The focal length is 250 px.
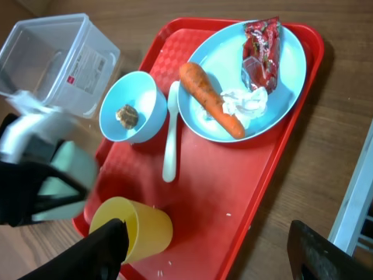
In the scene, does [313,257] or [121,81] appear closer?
[313,257]

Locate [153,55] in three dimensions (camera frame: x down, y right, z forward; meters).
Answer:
(-0.156, -0.060, 0.470)

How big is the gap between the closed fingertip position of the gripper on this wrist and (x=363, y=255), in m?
0.22

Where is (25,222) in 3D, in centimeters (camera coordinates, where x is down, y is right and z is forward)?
(8.8, -17.0, 27.8)

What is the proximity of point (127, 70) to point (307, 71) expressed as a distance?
1.122ft

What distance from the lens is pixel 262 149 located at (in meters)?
0.31

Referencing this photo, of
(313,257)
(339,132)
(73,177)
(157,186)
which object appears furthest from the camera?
(157,186)

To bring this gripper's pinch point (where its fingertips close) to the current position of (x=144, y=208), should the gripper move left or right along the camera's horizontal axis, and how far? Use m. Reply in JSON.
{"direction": "left", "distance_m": 0.056}

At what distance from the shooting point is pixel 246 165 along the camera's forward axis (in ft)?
1.04

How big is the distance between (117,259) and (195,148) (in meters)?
0.28

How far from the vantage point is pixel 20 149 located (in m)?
0.28

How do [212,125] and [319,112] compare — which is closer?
[319,112]

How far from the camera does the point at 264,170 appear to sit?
300mm

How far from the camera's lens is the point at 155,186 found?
38.2cm

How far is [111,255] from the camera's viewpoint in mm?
84

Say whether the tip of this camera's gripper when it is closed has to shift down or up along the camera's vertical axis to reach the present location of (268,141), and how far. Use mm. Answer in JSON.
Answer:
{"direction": "up", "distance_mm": 32}

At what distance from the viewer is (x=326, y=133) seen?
0.913ft

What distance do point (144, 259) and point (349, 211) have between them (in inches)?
11.08

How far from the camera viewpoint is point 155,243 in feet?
1.01

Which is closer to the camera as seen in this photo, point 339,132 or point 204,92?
point 339,132

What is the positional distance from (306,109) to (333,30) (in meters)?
0.11

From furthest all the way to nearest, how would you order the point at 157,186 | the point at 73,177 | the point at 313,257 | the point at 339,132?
the point at 157,186 → the point at 73,177 → the point at 339,132 → the point at 313,257

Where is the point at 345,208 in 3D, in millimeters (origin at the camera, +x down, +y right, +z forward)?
(50, 115, 174)

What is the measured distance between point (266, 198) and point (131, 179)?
22.1 centimetres

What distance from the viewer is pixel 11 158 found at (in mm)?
275

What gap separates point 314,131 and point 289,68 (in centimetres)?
8.9

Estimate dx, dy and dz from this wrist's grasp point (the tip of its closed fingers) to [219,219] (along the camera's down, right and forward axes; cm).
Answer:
(6.5, 3.5, 21.9)
